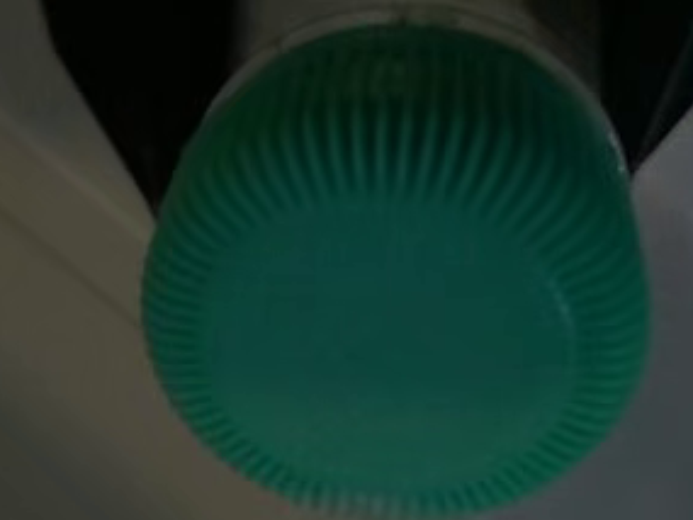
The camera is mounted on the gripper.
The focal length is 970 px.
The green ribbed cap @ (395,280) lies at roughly 2.5 inches from the camera.
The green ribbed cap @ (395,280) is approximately 1.3 inches in width.
